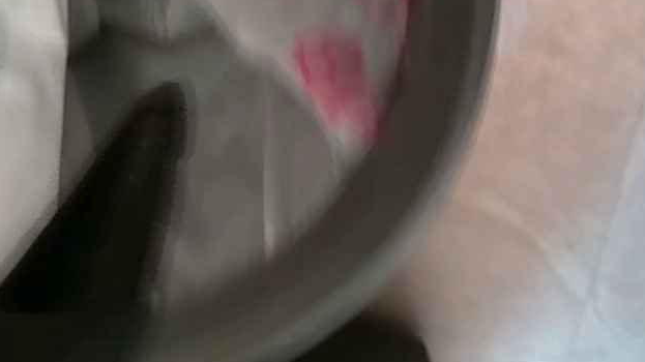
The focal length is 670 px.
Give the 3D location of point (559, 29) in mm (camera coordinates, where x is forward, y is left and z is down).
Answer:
(461, -171, -109)

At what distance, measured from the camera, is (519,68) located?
1.587ft

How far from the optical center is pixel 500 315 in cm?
70.7

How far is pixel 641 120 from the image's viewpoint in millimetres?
527

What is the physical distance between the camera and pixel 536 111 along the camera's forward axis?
51.6 cm

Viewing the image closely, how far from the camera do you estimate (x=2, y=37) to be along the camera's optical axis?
9.28 inches

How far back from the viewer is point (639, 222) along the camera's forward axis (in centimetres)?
61.7

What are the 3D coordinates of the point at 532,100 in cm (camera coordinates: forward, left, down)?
(50.7, -16.5, -6.3)

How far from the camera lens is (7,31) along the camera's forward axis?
0.24m

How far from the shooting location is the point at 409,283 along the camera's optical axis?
0.66 metres

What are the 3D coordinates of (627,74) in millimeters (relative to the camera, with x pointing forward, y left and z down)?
(493, -237, -82)

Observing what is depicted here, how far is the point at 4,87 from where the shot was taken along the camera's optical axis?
240mm
